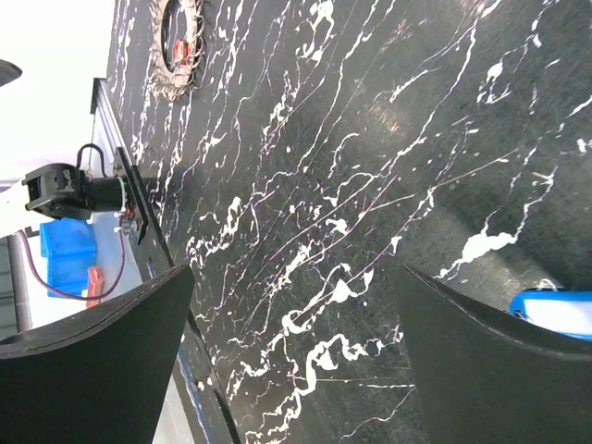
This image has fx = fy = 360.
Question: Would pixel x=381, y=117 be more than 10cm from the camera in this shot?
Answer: yes

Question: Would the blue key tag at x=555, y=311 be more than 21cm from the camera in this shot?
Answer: no

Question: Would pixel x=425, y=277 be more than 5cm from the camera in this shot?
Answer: yes

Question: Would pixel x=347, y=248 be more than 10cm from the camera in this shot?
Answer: yes

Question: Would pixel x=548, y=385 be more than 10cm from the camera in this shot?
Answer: no

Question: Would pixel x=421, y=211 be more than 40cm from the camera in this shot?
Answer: no

